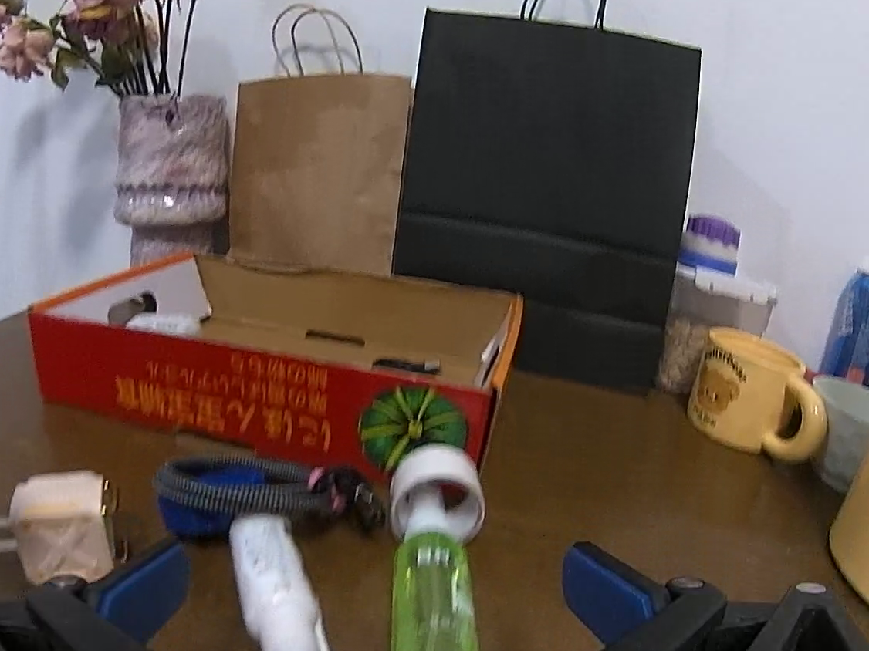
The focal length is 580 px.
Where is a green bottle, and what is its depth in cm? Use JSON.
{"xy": [434, 645], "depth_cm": 18.3}
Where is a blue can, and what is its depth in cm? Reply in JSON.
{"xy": [867, 301], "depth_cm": 44.1}
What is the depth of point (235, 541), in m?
0.234
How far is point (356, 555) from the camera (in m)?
0.268
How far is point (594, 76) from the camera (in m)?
0.404
